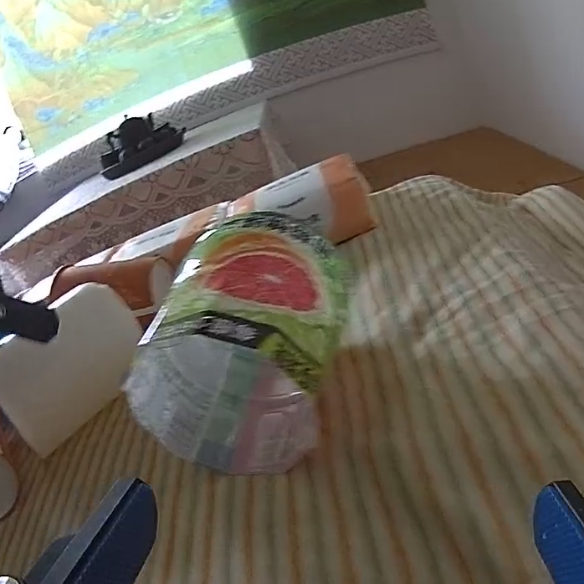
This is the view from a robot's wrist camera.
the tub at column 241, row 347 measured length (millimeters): 121
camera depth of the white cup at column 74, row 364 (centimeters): 26.7
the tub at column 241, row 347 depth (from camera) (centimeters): 17.6
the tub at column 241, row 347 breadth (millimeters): 70
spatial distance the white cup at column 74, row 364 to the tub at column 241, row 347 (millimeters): 150
